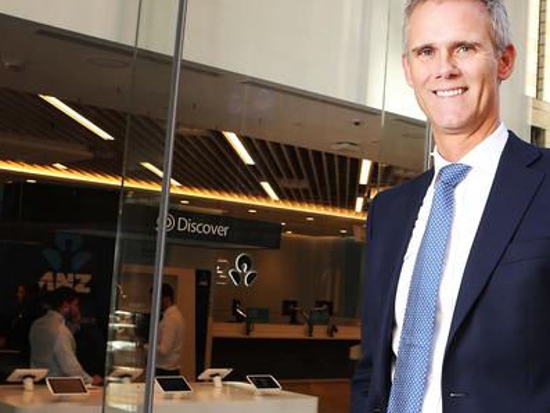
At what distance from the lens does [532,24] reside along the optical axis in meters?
7.98

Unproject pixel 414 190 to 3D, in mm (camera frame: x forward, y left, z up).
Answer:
(1803, -325, 37)

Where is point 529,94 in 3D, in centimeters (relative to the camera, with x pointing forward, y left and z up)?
(789, -261, 115)

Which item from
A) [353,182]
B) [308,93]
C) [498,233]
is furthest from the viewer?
[353,182]

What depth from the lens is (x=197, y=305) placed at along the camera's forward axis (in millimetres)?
5742

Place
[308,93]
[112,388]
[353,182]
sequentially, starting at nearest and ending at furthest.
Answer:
[112,388] < [308,93] < [353,182]

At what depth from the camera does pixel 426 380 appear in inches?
58.4

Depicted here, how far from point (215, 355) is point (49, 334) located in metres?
1.57

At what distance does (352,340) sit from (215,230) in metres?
1.42

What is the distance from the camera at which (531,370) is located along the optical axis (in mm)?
1372

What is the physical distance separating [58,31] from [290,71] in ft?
5.47

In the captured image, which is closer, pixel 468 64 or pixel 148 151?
pixel 468 64

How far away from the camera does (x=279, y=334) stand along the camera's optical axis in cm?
966

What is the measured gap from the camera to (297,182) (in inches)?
291

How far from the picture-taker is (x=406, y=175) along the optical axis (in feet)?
21.0

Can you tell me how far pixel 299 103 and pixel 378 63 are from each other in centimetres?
76

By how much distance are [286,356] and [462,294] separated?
8208mm

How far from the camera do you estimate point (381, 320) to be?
1646 millimetres

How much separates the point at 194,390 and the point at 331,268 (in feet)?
6.41

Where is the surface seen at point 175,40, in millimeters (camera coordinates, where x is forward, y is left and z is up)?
(5047, 624, 1044)

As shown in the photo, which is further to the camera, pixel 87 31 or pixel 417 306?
pixel 87 31

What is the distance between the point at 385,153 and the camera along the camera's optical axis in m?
6.31

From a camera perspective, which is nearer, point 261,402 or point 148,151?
point 148,151
